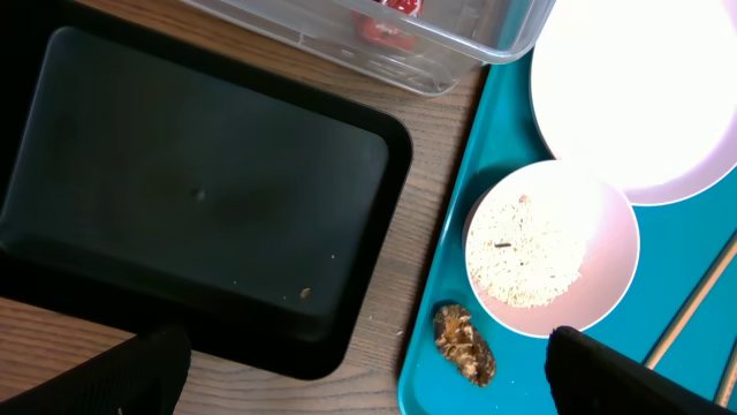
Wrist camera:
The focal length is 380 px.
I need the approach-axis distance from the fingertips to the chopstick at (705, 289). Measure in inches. About 6.9 inches.
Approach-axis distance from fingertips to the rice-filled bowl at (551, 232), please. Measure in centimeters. Looks like 17.0 centimeters.
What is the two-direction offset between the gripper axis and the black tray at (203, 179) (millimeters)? Shift 120 millimeters to the left and 27 millimeters down.
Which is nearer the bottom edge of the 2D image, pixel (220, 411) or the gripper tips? Pixel (220, 411) is nearer the bottom of the 2D image than the gripper tips.
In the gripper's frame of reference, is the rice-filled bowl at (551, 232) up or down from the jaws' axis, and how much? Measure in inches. It's 2.6 inches down.
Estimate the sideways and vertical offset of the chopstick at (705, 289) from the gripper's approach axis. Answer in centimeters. The in-plane displacement from the gripper axis to the chopstick at (705, 289) amounts to 27.8 centimeters to the right and 12.3 centimeters down.
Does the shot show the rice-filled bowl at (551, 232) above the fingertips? Yes.
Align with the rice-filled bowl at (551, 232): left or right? Confirmed: right.
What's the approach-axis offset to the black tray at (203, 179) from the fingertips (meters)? 0.181 meters along the approach axis.
